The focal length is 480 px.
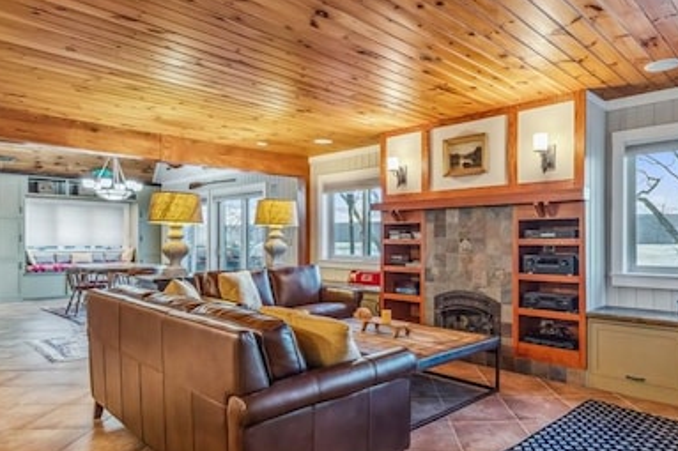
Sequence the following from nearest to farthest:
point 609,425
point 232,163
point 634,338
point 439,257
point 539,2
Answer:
point 539,2 → point 609,425 → point 634,338 → point 439,257 → point 232,163

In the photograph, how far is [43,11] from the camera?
109 inches

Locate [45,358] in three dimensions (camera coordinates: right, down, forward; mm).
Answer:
(-2909, 1354, 5085)

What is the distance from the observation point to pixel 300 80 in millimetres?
3745

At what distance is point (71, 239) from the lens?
10565mm

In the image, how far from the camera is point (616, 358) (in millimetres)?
3463

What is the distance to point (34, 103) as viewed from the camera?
4552mm

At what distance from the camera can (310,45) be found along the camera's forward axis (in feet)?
10.0

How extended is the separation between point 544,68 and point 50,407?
13.9 feet

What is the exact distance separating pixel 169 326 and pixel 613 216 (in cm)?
362

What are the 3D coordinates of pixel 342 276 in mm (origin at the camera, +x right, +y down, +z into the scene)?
(83, 713, 6497)

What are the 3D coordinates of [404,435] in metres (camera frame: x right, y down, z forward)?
(0.34, 1.08, 2.36)

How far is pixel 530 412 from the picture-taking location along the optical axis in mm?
3143

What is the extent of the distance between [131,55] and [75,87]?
101 cm

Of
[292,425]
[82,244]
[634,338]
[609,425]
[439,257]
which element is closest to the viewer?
[292,425]

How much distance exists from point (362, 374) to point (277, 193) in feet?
19.6

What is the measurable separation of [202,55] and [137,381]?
2.06m

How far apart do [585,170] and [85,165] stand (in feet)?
30.1

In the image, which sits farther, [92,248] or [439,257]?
[92,248]

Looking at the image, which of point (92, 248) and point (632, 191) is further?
point (92, 248)

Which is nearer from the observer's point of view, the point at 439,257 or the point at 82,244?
the point at 439,257

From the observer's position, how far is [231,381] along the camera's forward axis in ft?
6.10

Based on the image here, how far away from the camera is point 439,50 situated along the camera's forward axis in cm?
304
